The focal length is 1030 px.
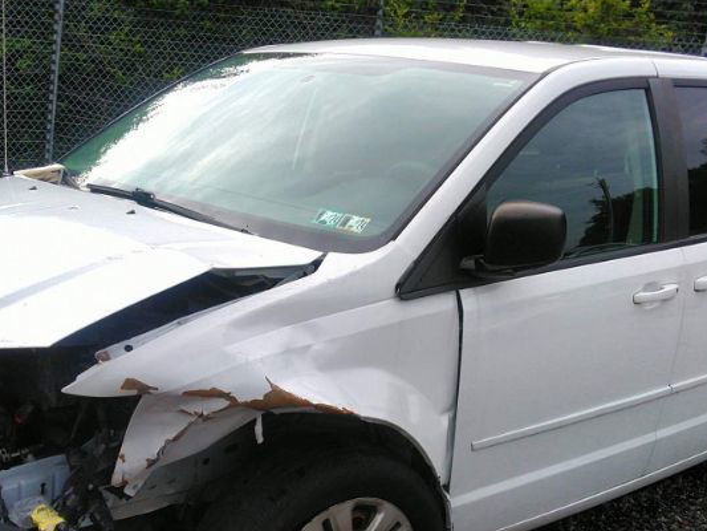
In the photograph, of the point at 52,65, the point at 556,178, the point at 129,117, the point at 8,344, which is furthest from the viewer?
the point at 52,65

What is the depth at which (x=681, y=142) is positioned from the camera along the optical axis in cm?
385

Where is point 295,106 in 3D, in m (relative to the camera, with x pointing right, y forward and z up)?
(-0.21, 3.66, 0.55)

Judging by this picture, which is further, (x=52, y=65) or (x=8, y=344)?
(x=52, y=65)

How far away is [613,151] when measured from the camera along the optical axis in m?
3.61

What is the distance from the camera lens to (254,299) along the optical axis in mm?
2664

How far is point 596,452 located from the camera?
3.56 metres

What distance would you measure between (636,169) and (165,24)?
21.5 feet

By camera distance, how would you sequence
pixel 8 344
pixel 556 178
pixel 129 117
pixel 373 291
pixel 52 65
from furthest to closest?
1. pixel 52 65
2. pixel 129 117
3. pixel 556 178
4. pixel 373 291
5. pixel 8 344

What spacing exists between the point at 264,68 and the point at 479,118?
112cm

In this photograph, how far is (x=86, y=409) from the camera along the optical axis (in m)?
2.63

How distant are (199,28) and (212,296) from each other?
708cm

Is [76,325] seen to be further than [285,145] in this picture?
No

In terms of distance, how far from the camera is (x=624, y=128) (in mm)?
3666

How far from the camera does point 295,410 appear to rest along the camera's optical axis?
2660mm

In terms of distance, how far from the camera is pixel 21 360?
2.65 m

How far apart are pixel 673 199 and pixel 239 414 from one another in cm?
193

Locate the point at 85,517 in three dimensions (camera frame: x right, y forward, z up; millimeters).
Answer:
(-675, 2532, -632)

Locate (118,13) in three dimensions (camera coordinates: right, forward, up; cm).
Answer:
(-207, 921, 220)

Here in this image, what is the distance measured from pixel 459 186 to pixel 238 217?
2.25 feet

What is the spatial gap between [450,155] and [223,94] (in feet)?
3.87

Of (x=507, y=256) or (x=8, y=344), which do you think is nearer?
(x=8, y=344)

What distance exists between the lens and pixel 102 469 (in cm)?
254
